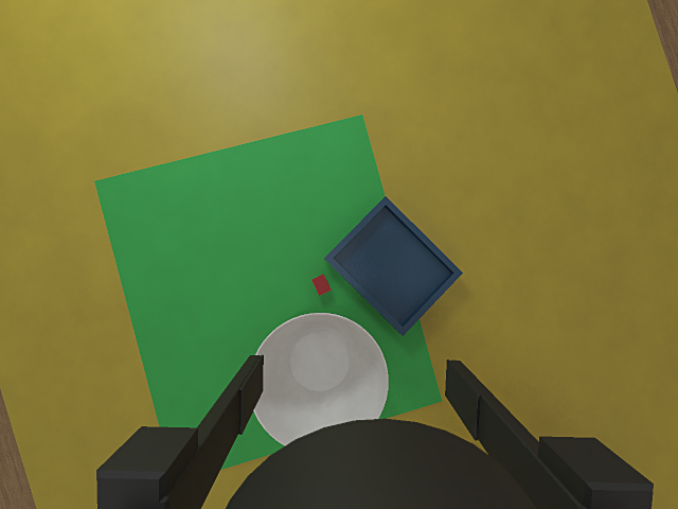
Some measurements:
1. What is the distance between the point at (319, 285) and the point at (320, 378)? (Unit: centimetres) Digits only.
12.1
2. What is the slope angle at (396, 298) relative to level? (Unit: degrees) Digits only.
0
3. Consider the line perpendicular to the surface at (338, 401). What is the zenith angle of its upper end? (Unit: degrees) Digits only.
58
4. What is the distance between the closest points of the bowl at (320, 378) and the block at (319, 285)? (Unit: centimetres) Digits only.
3.6
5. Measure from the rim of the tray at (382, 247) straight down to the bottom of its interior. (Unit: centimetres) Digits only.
1.1
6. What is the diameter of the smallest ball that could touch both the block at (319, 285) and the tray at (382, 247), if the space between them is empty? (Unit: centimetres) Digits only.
1.5
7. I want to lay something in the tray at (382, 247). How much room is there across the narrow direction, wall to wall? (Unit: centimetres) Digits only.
9.8
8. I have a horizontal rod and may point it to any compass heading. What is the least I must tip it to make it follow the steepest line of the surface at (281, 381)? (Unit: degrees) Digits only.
59
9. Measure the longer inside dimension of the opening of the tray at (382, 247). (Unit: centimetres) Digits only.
12.6
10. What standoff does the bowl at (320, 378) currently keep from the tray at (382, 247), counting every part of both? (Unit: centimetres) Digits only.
4.3
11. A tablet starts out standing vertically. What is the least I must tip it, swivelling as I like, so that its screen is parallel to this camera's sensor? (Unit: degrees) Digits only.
87
